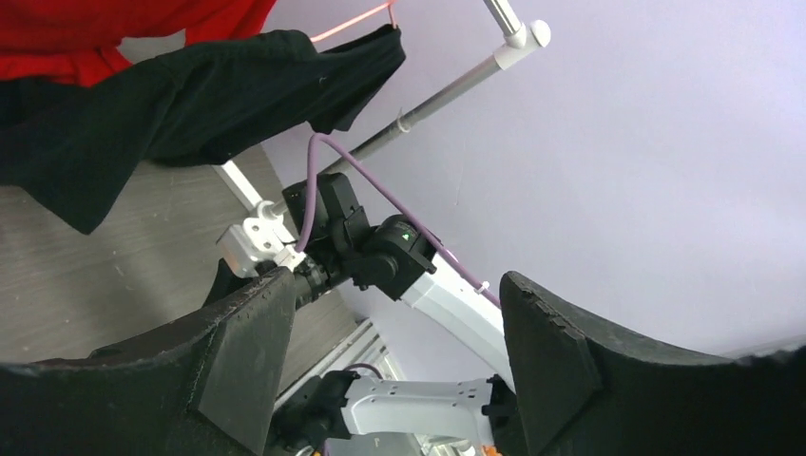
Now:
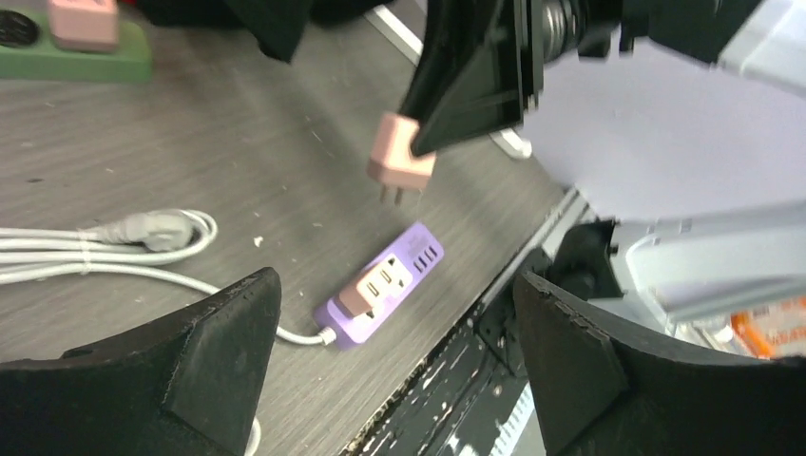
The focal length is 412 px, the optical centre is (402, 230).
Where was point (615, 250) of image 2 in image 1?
[345, 402]
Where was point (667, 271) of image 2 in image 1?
[376, 422]
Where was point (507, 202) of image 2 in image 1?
[298, 334]
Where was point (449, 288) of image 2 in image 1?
hidden
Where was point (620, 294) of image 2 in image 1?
[349, 437]
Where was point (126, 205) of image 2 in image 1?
out of view
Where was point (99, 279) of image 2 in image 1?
out of view
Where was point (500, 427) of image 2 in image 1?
out of view
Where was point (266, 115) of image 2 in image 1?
[69, 248]
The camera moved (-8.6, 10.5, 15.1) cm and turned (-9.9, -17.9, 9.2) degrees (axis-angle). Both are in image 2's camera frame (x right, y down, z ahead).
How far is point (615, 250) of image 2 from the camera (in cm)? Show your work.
Match in image 1: (345, 402)
Lens distortion: small
Without the rotation = (345, 402) rotated by (9.9, 17.9, -9.2) degrees = (496, 321)
Parallax in x = 496 - 615 = -119 px
Pixels from centre = 496 - 402 = 94 px
Depth = (focal length × move right - pixels from centre × move ahead) / parallax = (412 × (-8.6) - 94 × 15.1) / (-119) = (-3543.2 - 1419.4) / (-119) = -4962.6 / (-119) = 41.7 cm
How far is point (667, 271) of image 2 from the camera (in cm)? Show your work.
Match in image 1: (376, 422)
Lens distortion: small
Without the rotation = (376, 422) rotated by (9.9, 17.9, -9.2) degrees = (529, 338)
Parallax in x = 529 - 667 = -138 px
Pixels from centre = 529 - 402 = 127 px
Depth = (focal length × move right - pixels from centre × move ahead) / parallax = (412 × (-8.6) - 127 × 15.1) / (-138) = (-3543.2 - 1917.7) / (-138) = -5460.9 / (-138) = 39.6 cm
